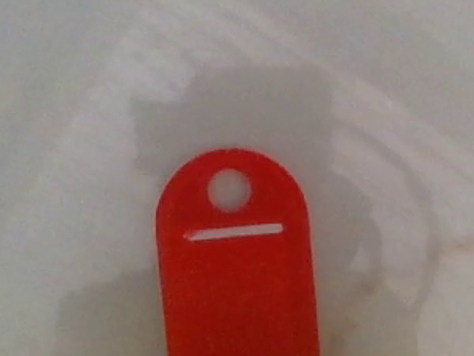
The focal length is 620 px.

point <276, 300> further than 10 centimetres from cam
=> No
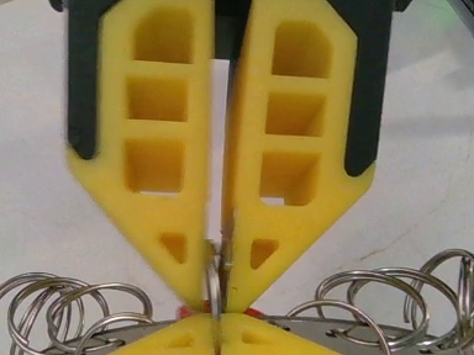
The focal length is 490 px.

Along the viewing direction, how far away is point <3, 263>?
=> 34.2 centimetres
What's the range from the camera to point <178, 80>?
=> 8.8 centimetres
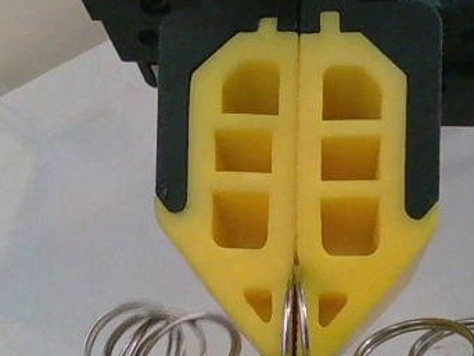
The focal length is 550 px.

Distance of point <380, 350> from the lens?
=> 27.1 centimetres
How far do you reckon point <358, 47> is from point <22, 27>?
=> 71.2 centimetres
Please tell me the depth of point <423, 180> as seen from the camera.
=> 9.5 centimetres
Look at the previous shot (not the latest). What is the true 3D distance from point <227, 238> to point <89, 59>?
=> 4.3 centimetres
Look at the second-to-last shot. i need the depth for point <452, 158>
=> 30.1 centimetres
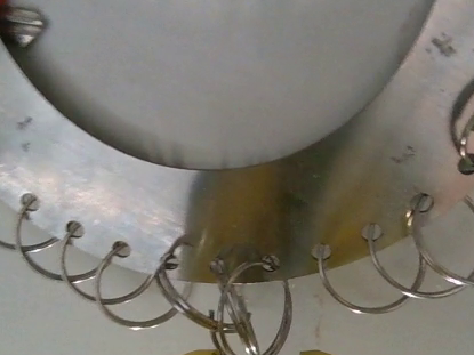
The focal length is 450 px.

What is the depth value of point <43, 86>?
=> 9.9 centimetres
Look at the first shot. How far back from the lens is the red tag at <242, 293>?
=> 8.2 centimetres
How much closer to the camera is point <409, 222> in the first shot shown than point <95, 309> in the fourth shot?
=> 3.0 centimetres
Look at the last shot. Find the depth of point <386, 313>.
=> 10.4 centimetres
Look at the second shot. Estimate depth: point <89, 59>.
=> 8.6 centimetres
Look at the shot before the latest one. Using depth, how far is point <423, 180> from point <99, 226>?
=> 39.5 centimetres
